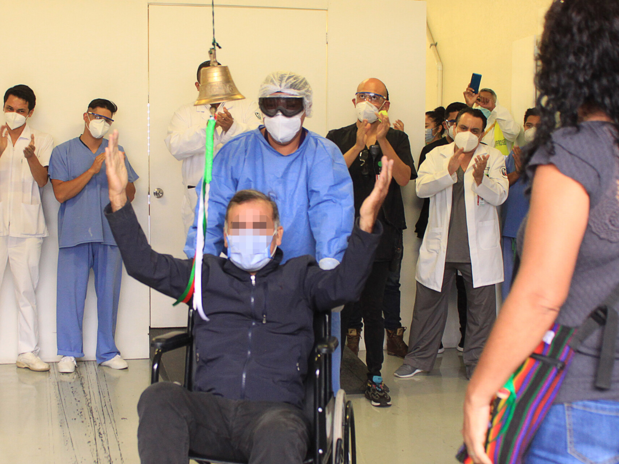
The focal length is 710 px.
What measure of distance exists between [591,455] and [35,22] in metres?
4.23

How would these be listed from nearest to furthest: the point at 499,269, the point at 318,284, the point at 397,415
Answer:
the point at 318,284, the point at 397,415, the point at 499,269

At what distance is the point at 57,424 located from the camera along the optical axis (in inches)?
131

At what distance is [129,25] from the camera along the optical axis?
4.48 meters

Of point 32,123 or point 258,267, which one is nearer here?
point 258,267

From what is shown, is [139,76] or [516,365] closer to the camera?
[516,365]

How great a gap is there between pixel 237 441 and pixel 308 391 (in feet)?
1.41

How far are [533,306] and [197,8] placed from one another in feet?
12.8

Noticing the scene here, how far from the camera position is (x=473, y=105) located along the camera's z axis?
17.4 feet

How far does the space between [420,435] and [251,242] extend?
1605 millimetres

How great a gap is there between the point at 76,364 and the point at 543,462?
12.2 ft

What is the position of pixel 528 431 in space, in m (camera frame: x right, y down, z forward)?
(0.35, 0.33, 1.18)

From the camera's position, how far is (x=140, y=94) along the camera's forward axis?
4508 mm

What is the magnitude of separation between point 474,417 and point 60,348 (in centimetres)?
358

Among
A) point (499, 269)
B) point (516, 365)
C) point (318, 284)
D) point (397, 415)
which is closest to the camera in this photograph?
point (516, 365)

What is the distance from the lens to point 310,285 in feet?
7.36

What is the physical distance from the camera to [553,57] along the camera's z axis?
4.12ft

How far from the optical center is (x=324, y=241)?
2.46 m

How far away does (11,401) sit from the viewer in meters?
3.61

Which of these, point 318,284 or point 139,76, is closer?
point 318,284

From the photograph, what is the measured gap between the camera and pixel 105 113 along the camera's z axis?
4.17 meters

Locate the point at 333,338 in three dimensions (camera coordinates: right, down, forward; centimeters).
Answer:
(7, 33, 216)

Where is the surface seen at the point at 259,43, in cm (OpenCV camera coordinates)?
(-33, -125, 466)
